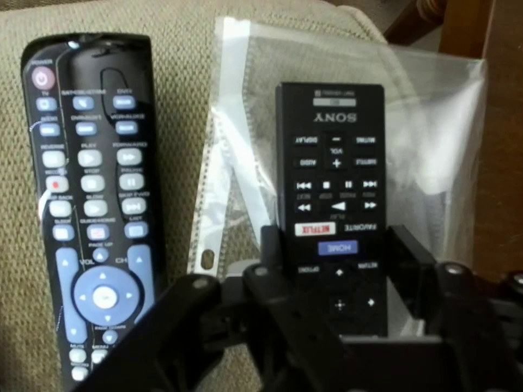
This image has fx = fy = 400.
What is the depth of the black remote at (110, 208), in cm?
15.5
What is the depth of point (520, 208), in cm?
31.9
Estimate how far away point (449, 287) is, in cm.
11.2
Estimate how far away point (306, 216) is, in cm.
15.5
